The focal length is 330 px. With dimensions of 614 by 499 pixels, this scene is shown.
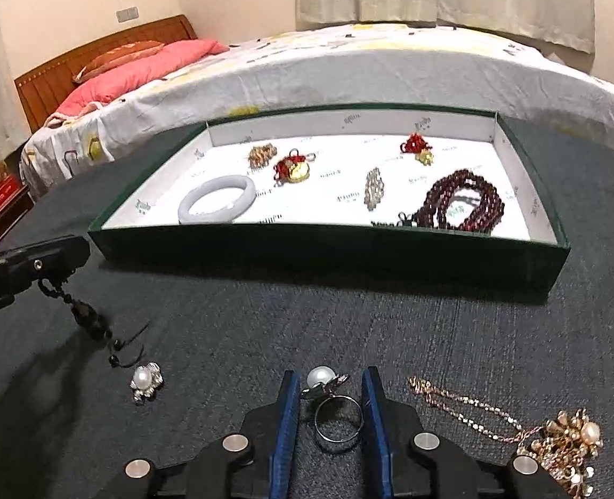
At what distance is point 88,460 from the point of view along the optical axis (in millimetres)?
116

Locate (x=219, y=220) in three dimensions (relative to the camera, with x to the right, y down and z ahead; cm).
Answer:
(-6.6, -2.3, 24.0)

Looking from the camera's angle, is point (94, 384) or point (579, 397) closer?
point (579, 397)

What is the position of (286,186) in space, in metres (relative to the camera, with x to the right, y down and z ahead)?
(-0.017, -0.052, 0.266)

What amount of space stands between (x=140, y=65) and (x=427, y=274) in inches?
59.61

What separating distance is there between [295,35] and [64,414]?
1.652 meters

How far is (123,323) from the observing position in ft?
0.613

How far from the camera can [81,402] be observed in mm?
145

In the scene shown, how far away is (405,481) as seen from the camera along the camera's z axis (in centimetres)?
5.6

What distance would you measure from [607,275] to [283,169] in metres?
0.256

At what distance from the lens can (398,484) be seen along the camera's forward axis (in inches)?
2.19

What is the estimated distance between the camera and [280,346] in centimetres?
15.3

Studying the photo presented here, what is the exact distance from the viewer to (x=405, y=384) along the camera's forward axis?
12.6 cm

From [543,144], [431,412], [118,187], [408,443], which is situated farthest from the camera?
[118,187]

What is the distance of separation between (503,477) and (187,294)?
0.619 feet

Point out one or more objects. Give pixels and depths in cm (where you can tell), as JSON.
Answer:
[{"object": "pearl ring", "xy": [330, 395]}, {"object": "pearl brooch", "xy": [146, 382], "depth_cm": 14.2}, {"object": "green box tray", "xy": [327, 257], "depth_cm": 17.2}]

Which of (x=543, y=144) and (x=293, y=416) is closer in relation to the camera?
(x=293, y=416)

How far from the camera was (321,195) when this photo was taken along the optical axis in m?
0.247
